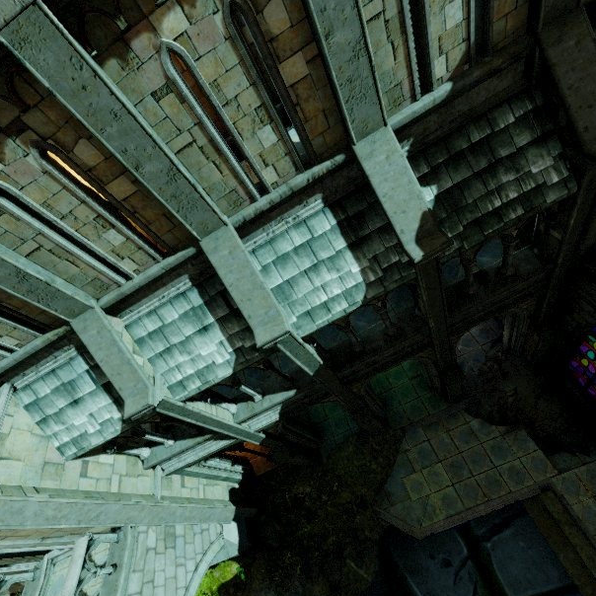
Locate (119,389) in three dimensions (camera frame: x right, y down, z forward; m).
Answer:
(-3.71, 1.90, 6.57)

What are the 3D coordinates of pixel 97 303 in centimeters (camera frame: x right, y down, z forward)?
(-403, 11, 633)

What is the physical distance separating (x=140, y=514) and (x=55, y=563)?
351 cm

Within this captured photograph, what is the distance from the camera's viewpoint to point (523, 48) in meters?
5.06

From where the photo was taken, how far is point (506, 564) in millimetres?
9922

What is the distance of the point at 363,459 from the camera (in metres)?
12.6

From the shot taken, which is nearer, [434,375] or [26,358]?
[26,358]

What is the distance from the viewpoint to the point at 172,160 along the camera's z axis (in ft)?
15.5

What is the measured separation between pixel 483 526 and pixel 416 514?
2.08 meters

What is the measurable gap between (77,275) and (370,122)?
19.4 feet

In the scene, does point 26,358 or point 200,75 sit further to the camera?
point 26,358

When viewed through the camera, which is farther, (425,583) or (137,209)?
(425,583)

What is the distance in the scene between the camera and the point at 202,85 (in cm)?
434

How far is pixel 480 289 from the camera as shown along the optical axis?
8.02 metres

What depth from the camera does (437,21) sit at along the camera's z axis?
15.2 ft

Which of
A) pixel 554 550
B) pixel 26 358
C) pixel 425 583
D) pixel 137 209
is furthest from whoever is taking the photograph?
pixel 425 583

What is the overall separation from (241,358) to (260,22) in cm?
572

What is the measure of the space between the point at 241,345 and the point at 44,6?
561cm

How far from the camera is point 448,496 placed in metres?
11.1

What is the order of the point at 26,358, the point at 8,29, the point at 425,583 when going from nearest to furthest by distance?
the point at 8,29, the point at 26,358, the point at 425,583

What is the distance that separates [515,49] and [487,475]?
12210mm

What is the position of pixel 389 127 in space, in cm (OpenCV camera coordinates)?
(152, -283, 527)

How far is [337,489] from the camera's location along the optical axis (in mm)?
12544
